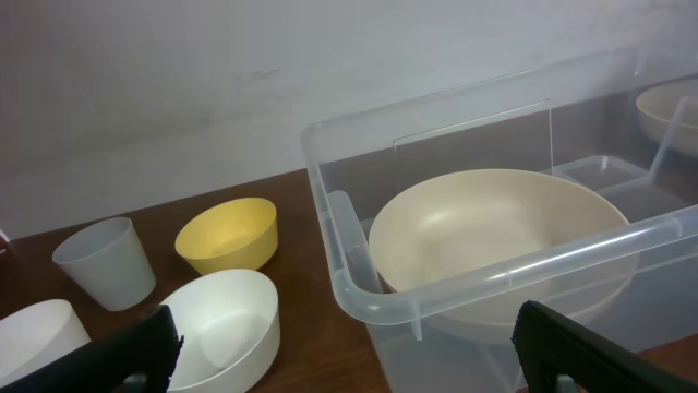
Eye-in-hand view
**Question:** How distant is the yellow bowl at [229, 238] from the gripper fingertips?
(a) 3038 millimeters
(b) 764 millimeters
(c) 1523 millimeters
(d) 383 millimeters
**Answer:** (d) 383 millimeters

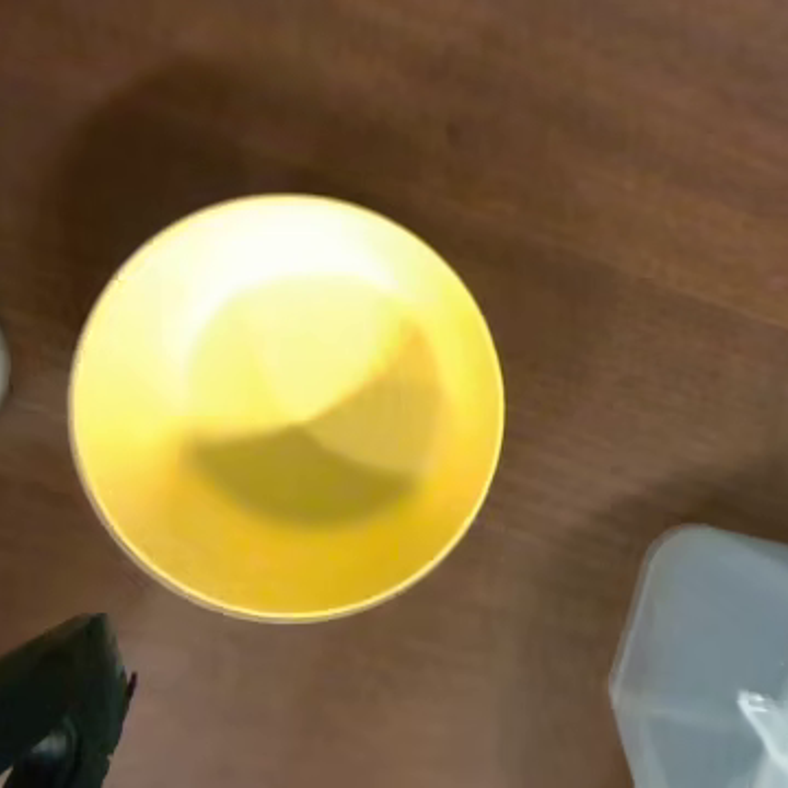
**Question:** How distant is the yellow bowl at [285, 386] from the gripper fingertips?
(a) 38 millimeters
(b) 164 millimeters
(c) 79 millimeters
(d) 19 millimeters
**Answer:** (b) 164 millimeters

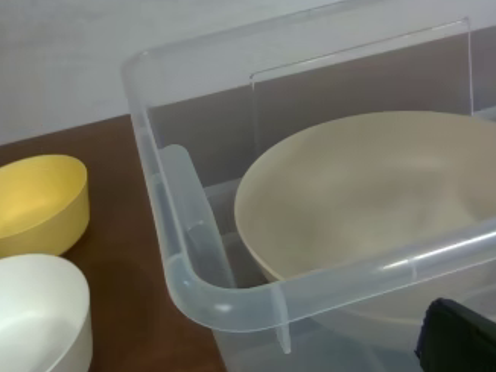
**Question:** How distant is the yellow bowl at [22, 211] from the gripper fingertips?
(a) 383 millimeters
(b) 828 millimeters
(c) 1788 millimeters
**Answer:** (a) 383 millimeters

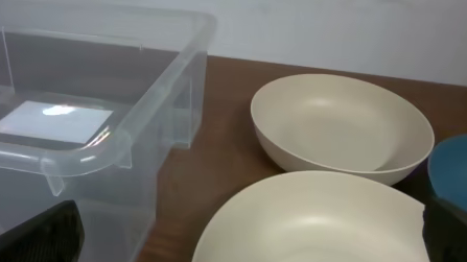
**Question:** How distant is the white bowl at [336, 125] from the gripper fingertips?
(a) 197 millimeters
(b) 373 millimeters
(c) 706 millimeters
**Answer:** (b) 373 millimeters

